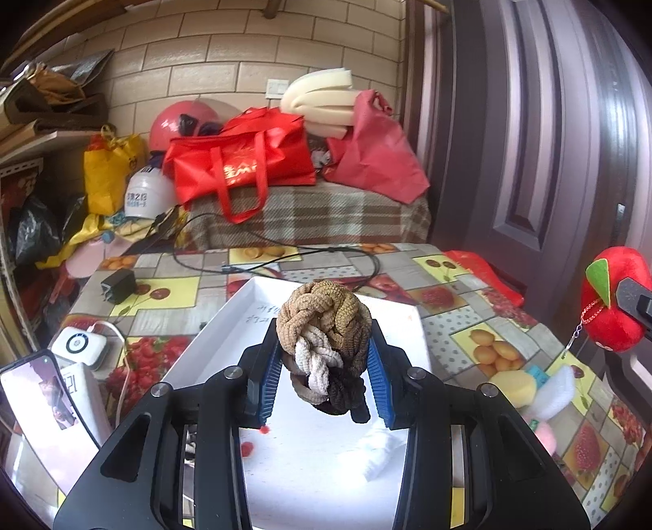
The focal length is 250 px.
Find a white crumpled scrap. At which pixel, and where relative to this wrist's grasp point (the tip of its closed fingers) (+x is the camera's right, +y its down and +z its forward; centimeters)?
[377,452], offset (4.1, 10.3, 1.7)

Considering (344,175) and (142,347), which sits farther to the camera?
(344,175)

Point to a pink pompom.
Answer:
[545, 436]

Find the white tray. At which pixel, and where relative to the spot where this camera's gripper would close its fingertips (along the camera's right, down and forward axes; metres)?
(401, 326), offset (0.113, 0.048, 0.206)

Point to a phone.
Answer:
[39,415]

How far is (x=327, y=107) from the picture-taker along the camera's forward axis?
0.62 m

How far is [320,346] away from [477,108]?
0.95 m

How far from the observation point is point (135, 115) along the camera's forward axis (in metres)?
0.61

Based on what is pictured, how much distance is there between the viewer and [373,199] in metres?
0.67

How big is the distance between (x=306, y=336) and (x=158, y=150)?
750 mm

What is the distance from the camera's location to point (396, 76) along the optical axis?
2.742ft

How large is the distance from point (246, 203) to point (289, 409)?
0.51 m

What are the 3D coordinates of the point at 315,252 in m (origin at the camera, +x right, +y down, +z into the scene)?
(-0.015, -0.033, 0.566)

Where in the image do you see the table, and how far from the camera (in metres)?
(485, 326), 0.359 metres

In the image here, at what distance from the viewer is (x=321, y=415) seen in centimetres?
21.5

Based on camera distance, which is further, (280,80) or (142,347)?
(280,80)

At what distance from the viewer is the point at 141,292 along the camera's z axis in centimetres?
35.7

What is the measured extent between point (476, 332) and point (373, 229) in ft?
1.42

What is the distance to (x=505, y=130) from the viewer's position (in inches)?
22.76

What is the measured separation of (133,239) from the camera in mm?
561

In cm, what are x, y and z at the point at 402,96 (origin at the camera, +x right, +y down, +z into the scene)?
(31.8, -67.9, 79.4)

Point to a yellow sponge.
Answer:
(511,386)

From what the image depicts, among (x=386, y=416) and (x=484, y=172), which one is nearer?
(x=386, y=416)
